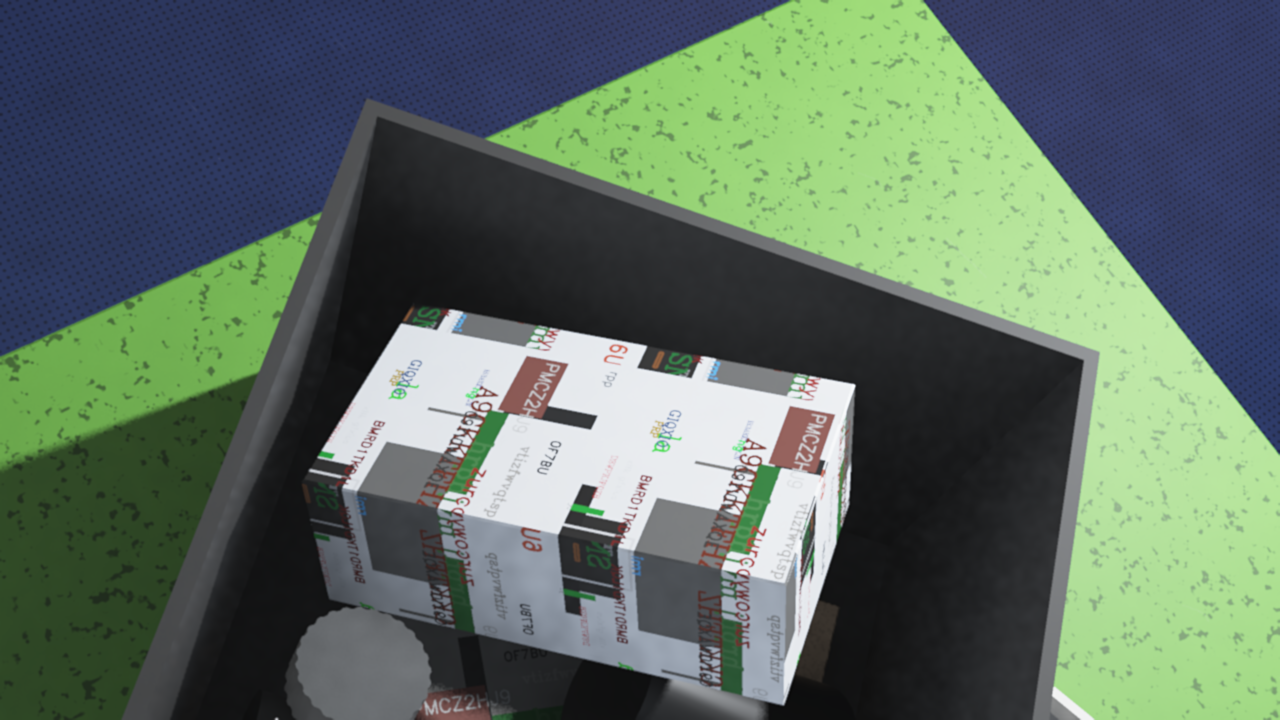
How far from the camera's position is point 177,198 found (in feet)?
5.952

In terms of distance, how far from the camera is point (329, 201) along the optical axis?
0.662m

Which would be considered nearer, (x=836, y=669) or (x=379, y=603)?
(x=379, y=603)

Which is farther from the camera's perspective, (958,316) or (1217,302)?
(1217,302)

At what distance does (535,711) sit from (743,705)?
0.101 m

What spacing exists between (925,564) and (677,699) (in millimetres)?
157

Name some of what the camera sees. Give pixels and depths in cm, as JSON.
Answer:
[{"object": "cap", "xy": [357, 669], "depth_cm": 66.8}]

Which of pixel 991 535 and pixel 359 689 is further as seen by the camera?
pixel 991 535

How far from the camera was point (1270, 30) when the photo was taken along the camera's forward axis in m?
2.264

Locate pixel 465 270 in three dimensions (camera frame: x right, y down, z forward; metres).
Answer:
(-0.073, -0.038, 0.766)

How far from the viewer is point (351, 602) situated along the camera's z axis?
686 mm

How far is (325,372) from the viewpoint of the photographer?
86.9cm

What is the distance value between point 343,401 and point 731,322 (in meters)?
0.215

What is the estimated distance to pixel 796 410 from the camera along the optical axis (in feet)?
2.170

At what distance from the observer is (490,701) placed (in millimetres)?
789

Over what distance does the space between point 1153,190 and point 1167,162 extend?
48mm

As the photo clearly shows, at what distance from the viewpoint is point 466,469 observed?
0.646 meters

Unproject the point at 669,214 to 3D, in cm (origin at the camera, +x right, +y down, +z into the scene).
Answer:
(1.1, -5.5, 69.3)
